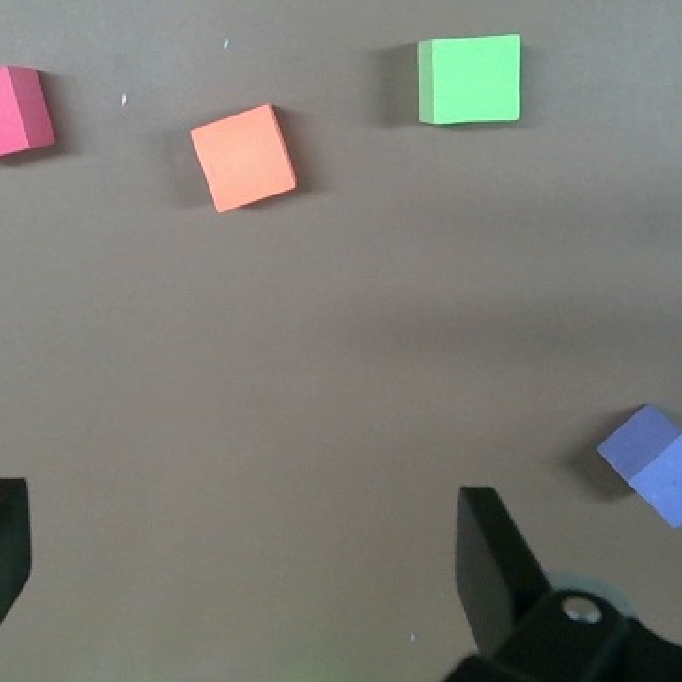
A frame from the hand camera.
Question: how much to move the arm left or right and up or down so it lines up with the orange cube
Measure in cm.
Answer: left by 2.6, up by 10.0

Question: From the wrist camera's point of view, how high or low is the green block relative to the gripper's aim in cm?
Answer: up by 14.9

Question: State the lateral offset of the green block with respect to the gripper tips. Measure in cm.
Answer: right by 13.5

